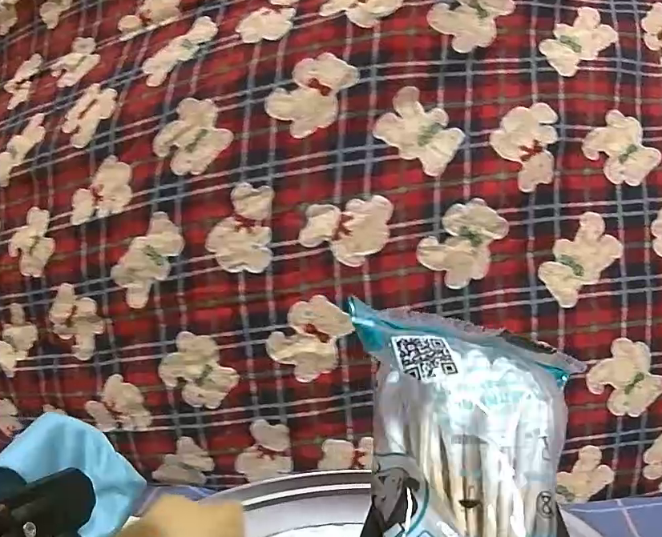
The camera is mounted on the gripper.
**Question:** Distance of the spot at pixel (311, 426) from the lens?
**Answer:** Roughly 42.6 centimeters.

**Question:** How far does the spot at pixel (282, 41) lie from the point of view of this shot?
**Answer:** Roughly 42.0 centimeters.

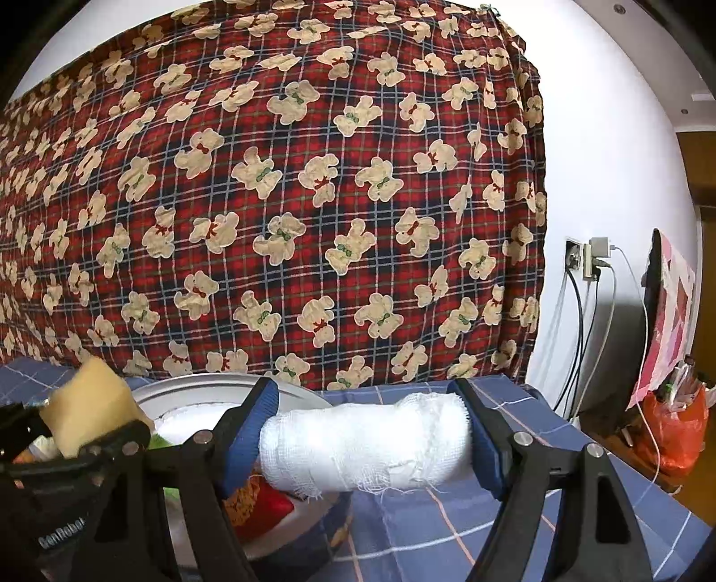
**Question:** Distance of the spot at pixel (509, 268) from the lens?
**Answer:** Roughly 46.4 centimeters.

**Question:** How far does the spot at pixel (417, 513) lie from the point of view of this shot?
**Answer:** Roughly 19.8 centimeters.

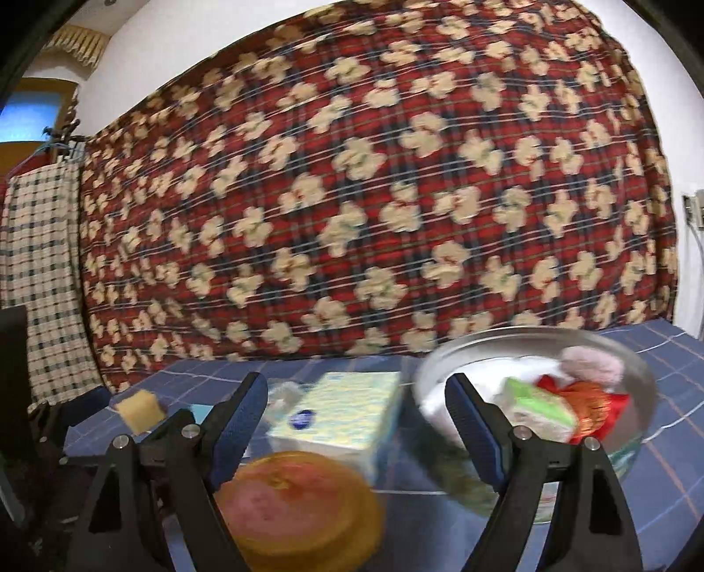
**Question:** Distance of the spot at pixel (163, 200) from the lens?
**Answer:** Roughly 45.8 centimeters.

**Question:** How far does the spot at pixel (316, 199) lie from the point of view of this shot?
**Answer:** Roughly 40.3 centimeters.

